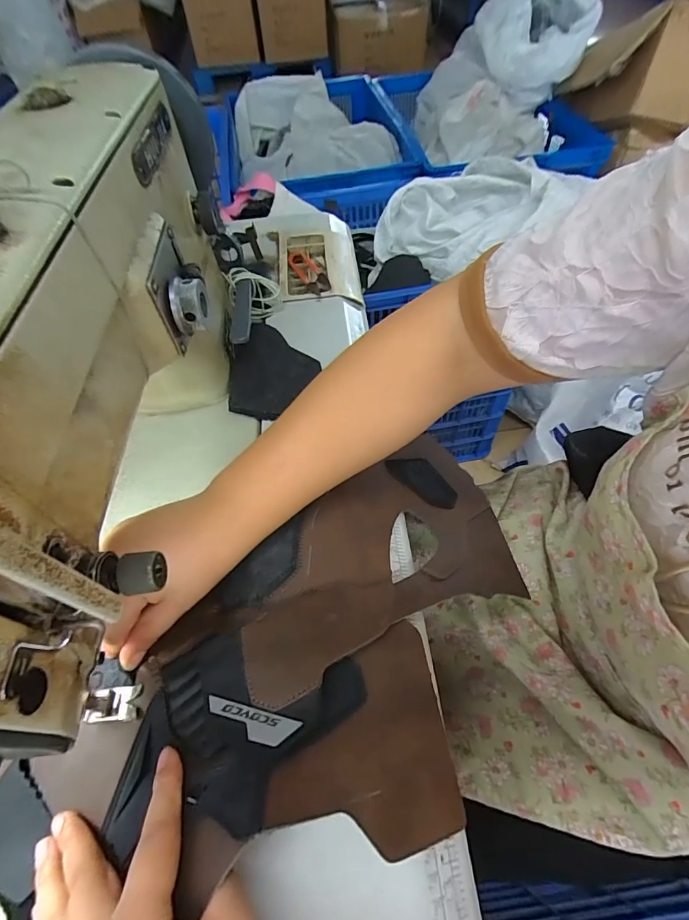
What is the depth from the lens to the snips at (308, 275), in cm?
55.7
